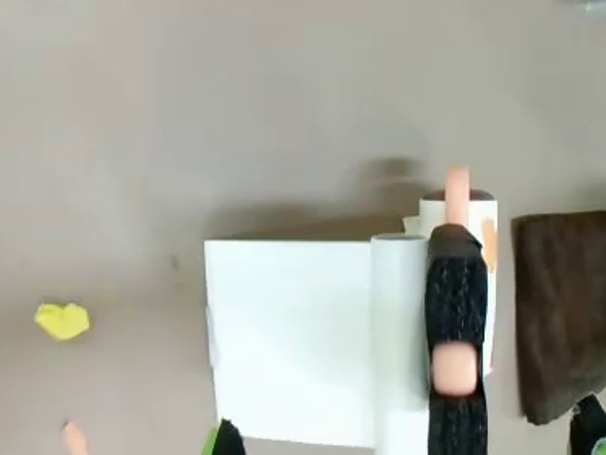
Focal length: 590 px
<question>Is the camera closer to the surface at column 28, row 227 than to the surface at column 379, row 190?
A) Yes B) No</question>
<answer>A) Yes</answer>
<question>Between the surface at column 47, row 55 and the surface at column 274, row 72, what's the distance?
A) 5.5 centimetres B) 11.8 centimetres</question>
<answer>B) 11.8 centimetres</answer>
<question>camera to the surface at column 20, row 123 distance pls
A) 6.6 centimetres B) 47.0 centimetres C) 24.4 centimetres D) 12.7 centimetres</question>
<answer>C) 24.4 centimetres</answer>
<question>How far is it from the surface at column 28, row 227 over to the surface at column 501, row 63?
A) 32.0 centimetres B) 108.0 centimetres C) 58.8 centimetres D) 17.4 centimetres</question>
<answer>A) 32.0 centimetres</answer>
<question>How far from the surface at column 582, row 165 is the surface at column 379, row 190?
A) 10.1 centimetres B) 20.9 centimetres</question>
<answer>B) 20.9 centimetres</answer>
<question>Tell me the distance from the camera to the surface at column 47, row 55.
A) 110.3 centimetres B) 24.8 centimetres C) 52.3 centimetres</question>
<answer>B) 24.8 centimetres</answer>
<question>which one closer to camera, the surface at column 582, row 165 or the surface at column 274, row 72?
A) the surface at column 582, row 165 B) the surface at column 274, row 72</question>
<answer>B) the surface at column 274, row 72</answer>
